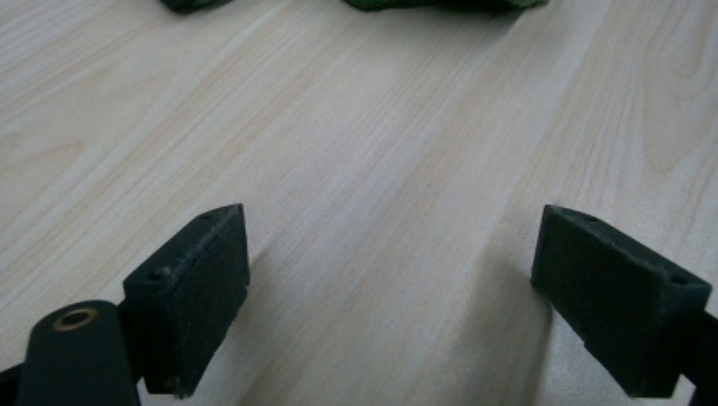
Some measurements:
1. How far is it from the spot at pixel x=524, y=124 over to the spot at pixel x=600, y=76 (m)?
0.042
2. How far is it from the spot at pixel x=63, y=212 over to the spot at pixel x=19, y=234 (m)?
0.013
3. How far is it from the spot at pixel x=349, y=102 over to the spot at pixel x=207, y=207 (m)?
0.061
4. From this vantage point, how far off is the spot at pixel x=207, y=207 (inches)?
4.5
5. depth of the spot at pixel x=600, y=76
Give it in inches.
5.5
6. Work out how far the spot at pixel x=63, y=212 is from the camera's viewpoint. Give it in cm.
11.3
